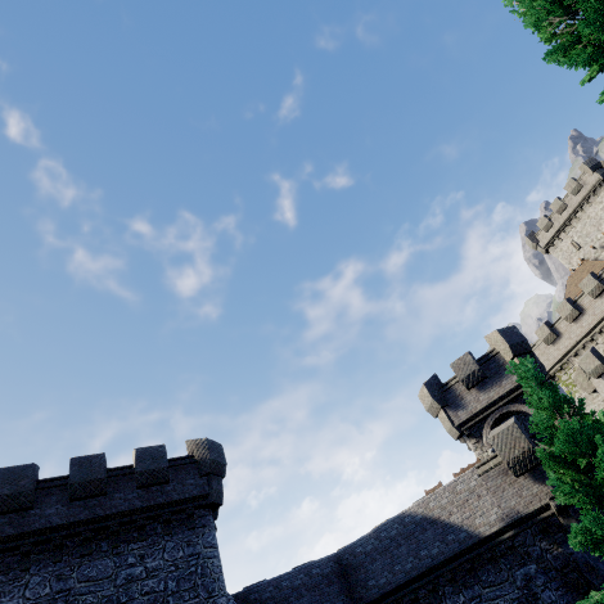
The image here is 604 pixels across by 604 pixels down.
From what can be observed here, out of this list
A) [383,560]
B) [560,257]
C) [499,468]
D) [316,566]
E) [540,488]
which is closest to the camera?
[540,488]

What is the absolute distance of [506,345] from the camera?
2164 cm

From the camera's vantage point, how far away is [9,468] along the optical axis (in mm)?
17395

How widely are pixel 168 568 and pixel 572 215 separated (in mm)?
53509

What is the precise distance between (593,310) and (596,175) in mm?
20702

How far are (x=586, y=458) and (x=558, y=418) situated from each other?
4.66ft

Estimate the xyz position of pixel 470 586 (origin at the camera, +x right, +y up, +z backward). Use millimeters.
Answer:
(7084, -11922, -15599)

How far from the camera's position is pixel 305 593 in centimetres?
1823

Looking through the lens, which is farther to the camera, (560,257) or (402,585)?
(560,257)

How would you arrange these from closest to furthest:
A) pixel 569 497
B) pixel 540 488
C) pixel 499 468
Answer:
pixel 569 497 < pixel 540 488 < pixel 499 468

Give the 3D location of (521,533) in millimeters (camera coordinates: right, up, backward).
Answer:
(8964, -9489, -15226)

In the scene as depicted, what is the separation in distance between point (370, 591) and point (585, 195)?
48.8 meters

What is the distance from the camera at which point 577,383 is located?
32.4 metres

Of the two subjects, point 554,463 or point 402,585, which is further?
point 402,585

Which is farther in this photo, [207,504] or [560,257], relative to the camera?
[560,257]

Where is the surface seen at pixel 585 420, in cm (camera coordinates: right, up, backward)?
(805, -338, -1068)

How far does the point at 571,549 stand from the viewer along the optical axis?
13644 millimetres

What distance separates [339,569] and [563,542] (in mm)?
10216

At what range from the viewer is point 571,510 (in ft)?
48.1

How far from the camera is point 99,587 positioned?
15.8 meters

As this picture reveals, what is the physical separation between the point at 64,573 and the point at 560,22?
25694mm

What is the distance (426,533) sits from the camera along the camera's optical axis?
17135 millimetres

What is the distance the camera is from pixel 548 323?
37.7m
